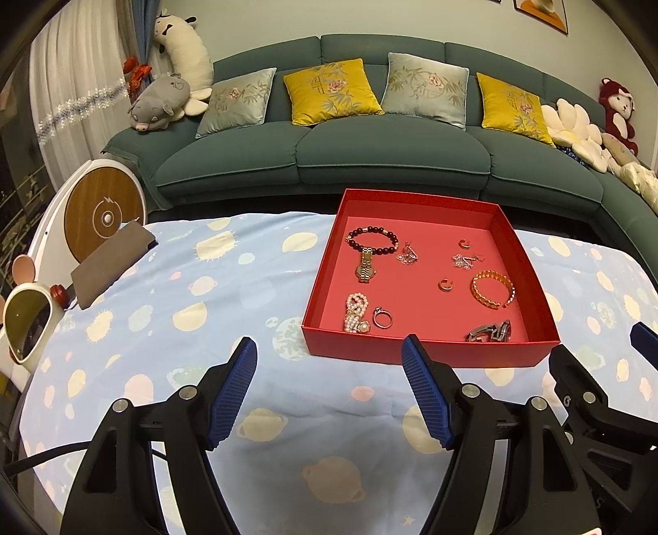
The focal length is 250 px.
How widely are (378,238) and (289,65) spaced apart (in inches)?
54.48

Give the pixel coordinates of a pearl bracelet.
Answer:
(356, 313)

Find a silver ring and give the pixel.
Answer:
[383,318]

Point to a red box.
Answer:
[432, 349]

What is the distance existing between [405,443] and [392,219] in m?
0.308

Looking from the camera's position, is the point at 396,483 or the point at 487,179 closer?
the point at 396,483

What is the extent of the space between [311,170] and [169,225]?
546mm

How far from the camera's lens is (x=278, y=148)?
32.77 inches

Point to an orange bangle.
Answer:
(492, 289)

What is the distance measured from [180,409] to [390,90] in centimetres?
134.5

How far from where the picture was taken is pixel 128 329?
0.263 m

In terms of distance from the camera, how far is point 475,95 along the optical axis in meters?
0.908

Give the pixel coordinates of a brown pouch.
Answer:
(109, 264)

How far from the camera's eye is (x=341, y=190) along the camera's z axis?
35.27 inches

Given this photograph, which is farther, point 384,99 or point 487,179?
point 384,99

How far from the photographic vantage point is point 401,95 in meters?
0.941

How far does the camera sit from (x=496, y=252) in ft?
1.019

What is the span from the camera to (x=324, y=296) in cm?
26.9

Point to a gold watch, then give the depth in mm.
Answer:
[365,268], 300 mm

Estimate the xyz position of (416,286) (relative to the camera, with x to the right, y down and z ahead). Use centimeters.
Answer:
(9.9, 1.1, 28.4)

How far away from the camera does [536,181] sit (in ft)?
2.212

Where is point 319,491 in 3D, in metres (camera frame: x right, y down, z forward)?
(-0.009, 0.164, 0.144)

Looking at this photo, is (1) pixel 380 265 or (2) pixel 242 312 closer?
(2) pixel 242 312
